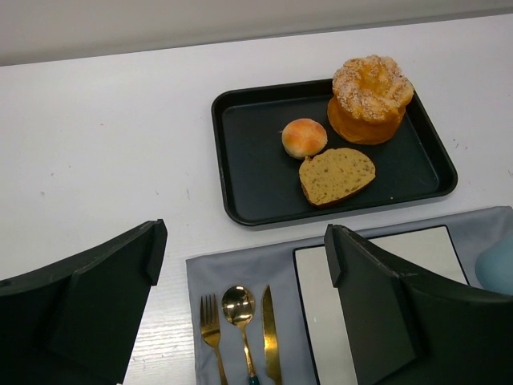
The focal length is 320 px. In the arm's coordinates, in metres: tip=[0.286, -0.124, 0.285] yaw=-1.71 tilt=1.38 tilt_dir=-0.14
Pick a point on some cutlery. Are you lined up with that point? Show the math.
Cutlery: pixel (238, 308)
Where the gripper would land if lowered vertically: (244, 311)
Error right in the image ≈ -0.007 m
Error up in the image ≈ 0.003 m
Image right, in the arm's axes = (cos(yaw), sin(yaw)) = (cos(-1.71), sin(-1.71)) = (-0.139, -0.990)
Image up, in the arm's axes = (-sin(yaw), cos(yaw)) = (0.990, -0.139)
Move = error right × image right + error up × image up = -0.007 × (-0.139, -0.990) + 0.003 × (0.990, -0.139) = (0.004, 0.007) m
Goal = tip + move = (0.286, -0.124) + (0.004, 0.007) = (0.290, -0.117) m
Length of the move = √(0.004² + 0.007²) = 0.008 m
Lined up (within 0.02 m)? 0.008 < 0.02, so yes
